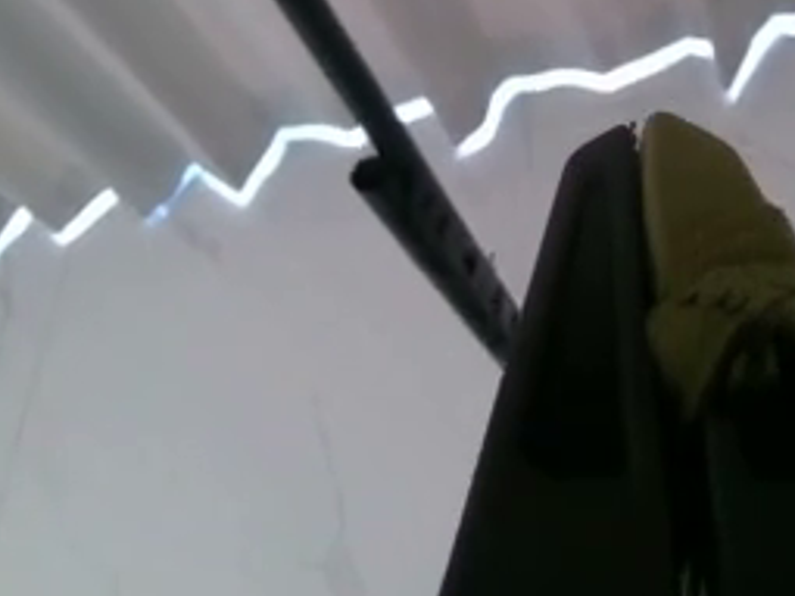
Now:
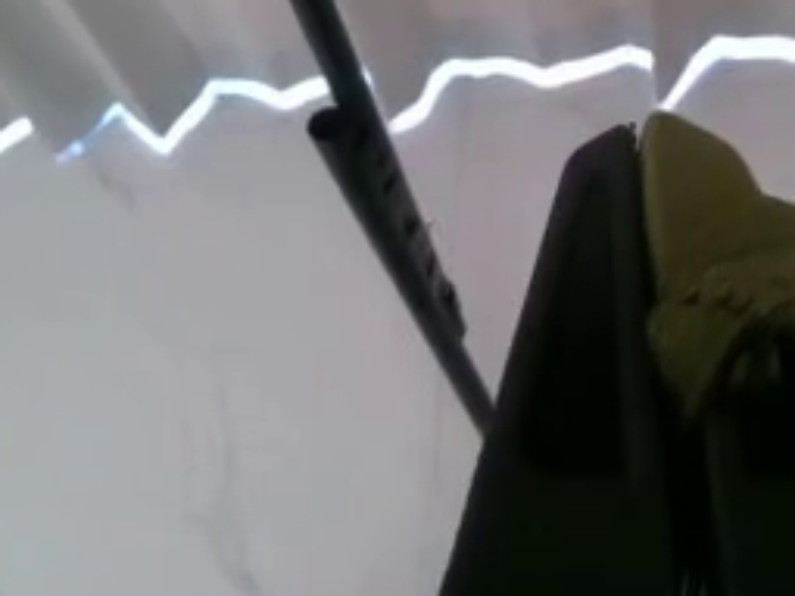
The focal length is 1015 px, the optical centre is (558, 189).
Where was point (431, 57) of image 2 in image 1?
[490, 78]
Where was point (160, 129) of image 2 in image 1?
[237, 184]
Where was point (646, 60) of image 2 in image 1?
[707, 50]
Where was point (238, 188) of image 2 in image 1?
[317, 232]
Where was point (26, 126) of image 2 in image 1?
[111, 196]
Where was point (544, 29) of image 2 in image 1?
[599, 33]
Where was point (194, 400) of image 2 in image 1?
[298, 446]
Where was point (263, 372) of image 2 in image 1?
[361, 411]
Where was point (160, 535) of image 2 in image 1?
[280, 582]
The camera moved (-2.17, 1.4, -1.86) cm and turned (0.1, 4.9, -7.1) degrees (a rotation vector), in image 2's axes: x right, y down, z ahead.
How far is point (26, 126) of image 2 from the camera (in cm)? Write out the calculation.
In image 1: (111, 196)
Lens distortion: small
With the camera's turn undone = (111, 196) rotated by (-0.1, -4.9, 7.1) degrees = (6, 135)
Parallax in x = 6 - 26 = -20 px
Pixels from centre = 6 - 558 = -552 px
Depth = (focal length × move right - pixels from centre × move ahead) / parallax = (1015 × (-2.17) - (-552) × (-1.86)) / (-20) = (-2202.55 - 1026.72) / (-20) = -3229.27 / (-20) = 161.5 cm
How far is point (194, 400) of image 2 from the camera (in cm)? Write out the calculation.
In image 1: (298, 446)
Lens distortion: small
With the camera's turn undone = (298, 446) rotated by (-0.1, -4.9, 7.1) degrees = (172, 414)
Parallax in x = 172 - 194 = -22 px
Pixels from centre = 172 - 558 = -386 px
Depth = (focal length × move right - pixels from centre × move ahead) / parallax = (1015 × (-2.17) - (-386) × (-1.86)) / (-22) = (-2202.55 - 717.96) / (-22) = -2920.51 / (-22) = 132.8 cm
